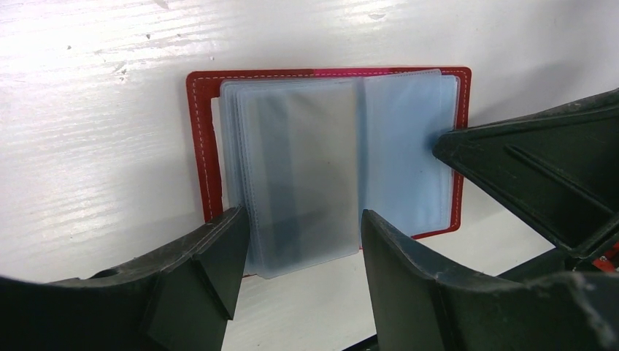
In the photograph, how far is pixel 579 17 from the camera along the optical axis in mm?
209

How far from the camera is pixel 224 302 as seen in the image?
0.363ft

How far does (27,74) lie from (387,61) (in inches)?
6.10

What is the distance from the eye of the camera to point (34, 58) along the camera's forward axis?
0.376 ft

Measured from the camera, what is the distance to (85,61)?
120mm

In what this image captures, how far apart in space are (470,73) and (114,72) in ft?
0.608

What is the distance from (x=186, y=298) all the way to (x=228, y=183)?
7.6 cm

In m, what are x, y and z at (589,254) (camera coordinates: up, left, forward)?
(-0.032, -0.118, 0.134)

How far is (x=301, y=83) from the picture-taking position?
14.3cm

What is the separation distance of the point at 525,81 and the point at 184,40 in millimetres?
207

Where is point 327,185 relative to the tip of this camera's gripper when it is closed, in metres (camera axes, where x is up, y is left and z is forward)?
(0.013, -0.012, 0.010)

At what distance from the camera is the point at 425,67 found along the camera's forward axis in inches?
6.95

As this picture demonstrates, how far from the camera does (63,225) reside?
0.133 meters

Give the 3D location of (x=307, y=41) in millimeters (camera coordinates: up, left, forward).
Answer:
(65, 3, 149)

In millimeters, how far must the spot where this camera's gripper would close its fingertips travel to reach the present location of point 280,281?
54

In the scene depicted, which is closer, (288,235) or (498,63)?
(288,235)

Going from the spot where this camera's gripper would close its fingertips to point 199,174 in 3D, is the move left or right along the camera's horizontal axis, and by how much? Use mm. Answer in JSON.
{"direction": "left", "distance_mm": 48}

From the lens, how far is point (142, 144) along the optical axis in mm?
135

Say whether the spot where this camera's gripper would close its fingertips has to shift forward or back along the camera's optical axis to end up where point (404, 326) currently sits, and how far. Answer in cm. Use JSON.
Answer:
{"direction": "back", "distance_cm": 7.3}

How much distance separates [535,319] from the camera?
0.118 feet

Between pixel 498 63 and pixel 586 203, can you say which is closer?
pixel 586 203

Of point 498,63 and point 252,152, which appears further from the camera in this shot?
point 498,63

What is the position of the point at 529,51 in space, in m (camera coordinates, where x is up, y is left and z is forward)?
(0.082, -0.138, 0.201)

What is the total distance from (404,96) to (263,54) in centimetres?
7.5

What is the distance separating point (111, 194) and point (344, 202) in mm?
108
